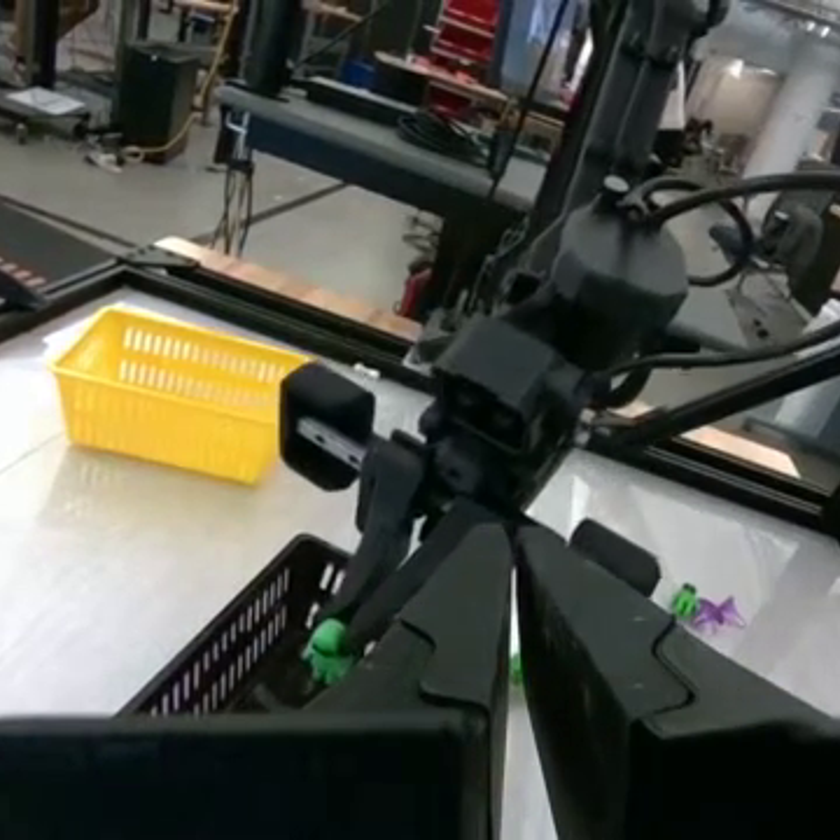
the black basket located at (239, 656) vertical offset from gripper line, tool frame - down by 16.2cm
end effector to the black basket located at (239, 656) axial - 19.2cm
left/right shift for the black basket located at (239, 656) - left by 10.5cm
